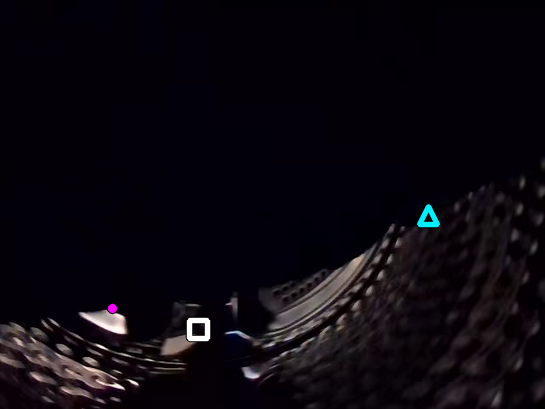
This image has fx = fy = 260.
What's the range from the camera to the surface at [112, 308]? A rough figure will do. 105 mm
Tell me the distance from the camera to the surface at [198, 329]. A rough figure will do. 151 mm
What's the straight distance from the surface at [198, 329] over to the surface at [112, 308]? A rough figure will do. 58 mm
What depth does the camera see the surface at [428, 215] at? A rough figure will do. 176 mm
